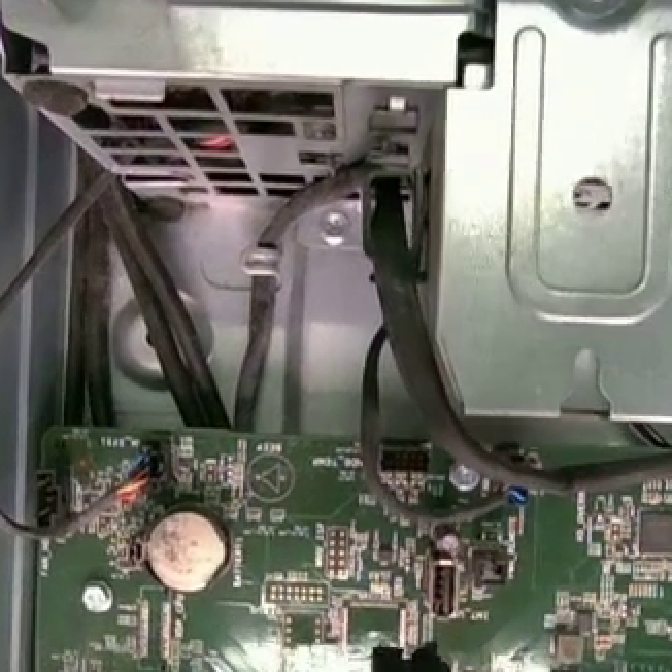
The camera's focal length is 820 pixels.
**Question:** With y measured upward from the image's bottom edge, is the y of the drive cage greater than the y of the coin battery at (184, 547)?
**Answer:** yes

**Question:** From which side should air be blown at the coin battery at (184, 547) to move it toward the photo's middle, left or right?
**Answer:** left

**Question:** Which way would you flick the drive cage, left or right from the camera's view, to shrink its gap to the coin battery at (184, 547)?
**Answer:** left

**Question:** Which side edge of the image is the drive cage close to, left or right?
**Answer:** right

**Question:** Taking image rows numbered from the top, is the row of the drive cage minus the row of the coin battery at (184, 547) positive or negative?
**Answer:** negative

